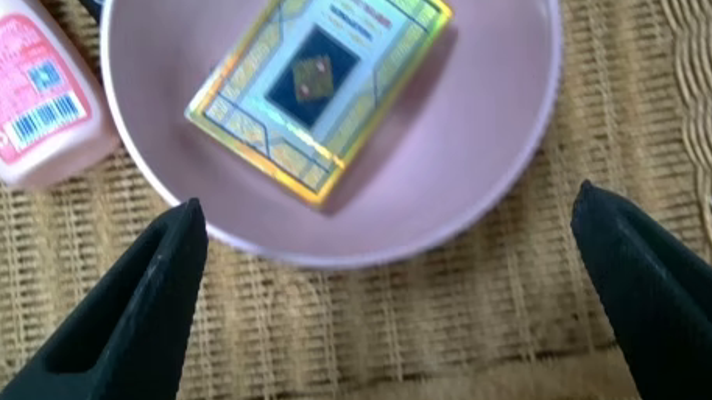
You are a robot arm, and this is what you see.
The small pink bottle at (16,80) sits 0.200m from the camera.
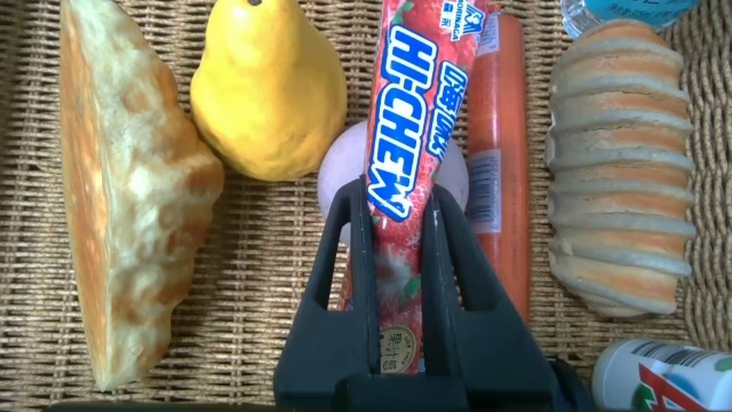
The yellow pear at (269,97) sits 0.136m from the camera.
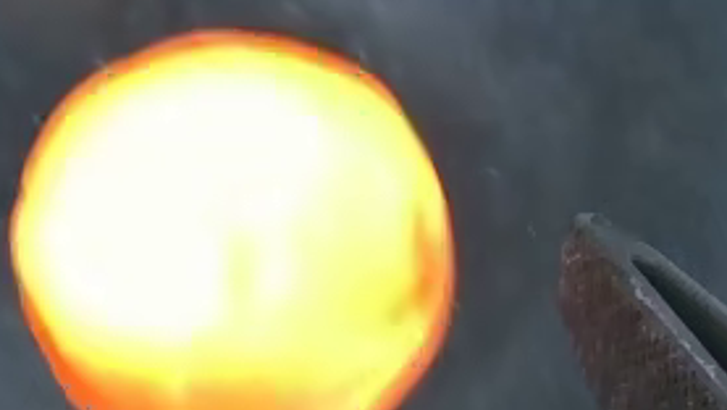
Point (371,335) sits 0.118m from the camera.
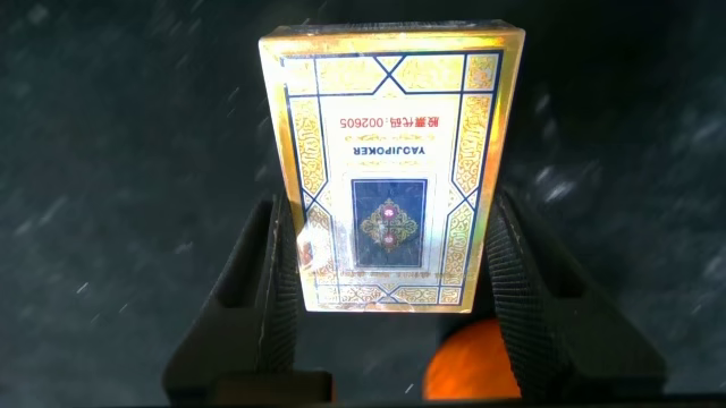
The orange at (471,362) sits 0.140m from the camera.
